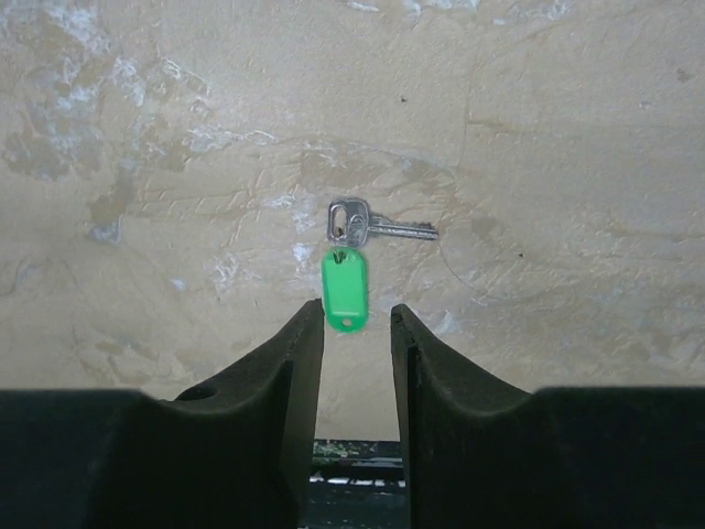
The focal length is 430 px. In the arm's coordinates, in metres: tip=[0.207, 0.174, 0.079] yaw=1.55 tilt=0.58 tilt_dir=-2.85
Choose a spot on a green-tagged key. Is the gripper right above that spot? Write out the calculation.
Green-tagged key: pixel (344, 267)
Going straight down, the gripper lands at: (386, 256)
Error right in the picture ≈ -0.020 m
Error up in the picture ≈ -0.005 m
Picture right, in the arm's axes = (cos(yaw), sin(yaw)) = (cos(1.55), sin(1.55)) = (0.021, 1.000)
Picture up, in the arm's axes = (-sin(yaw), cos(yaw)) = (-1.000, 0.021)
Move = error right × picture right + error up × picture up = -0.020 × (0.021, 1.000) + (-0.005) × (-1.000, 0.021) = (0.005, -0.020) m
New position = tip + move = (0.207, 0.174) + (0.005, -0.020) = (0.212, 0.154) m
Length of the move = √(0.005² + (-0.020)²) = 0.021 m
Lined up (within 0.02 m)? 0.021 ≥ 0.02, so no
